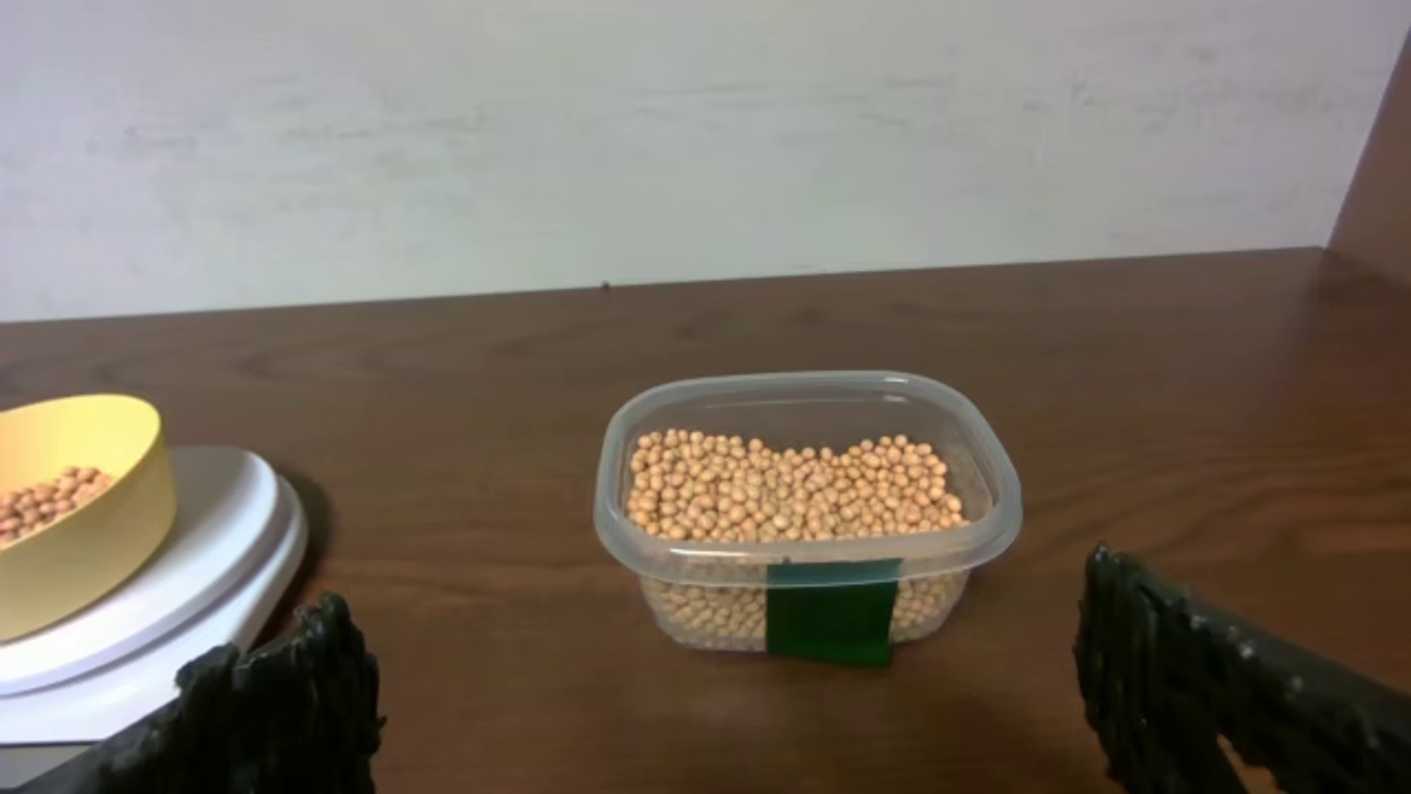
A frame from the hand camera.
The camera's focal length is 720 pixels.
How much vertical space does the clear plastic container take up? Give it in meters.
0.073 m

